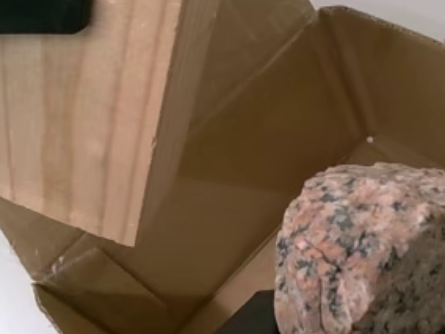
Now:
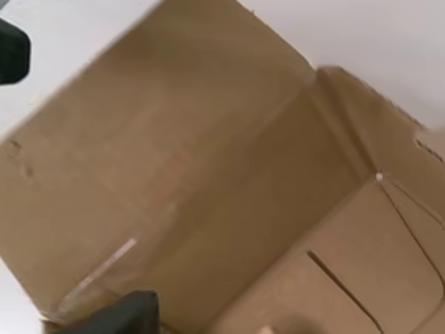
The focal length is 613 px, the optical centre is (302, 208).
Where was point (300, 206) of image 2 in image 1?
[289, 168]
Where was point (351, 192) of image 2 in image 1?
[346, 162]
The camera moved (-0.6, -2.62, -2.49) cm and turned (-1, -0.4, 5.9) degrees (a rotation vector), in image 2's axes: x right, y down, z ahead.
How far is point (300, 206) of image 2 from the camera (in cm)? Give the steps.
In image 1: (289, 168)
Lens distortion: small
Without the rotation = (289, 168) rotated by (1, 0.4, -5.9) degrees = (289, 159)
Parallax in y = 159 - 206 = -47 px
Pixels from centre = 159 - 208 = -49 px
Depth = (focal length * move down - pixels from centre * move ahead) / parallax = (613 * (-2.62) - (-49) * (-2.49)) / (-47) = (-1606.06 - 122.01) / (-47) = -1728.07 / (-47) = 36.8 cm
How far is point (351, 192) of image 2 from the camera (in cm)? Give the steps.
In image 1: (346, 162)
Lens distortion: small
Without the rotation = (346, 162) rotated by (1, 0.4, -5.9) degrees = (345, 147)
Parallax in y = 147 - 192 = -45 px
Pixels from centre = 147 - 208 = -61 px
Depth = (focal length * move down - pixels from centre * move ahead) / parallax = (613 * (-2.62) - (-61) * (-2.49)) / (-45) = (-1606.06 - 151.89) / (-45) = -1757.95 / (-45) = 39.1 cm
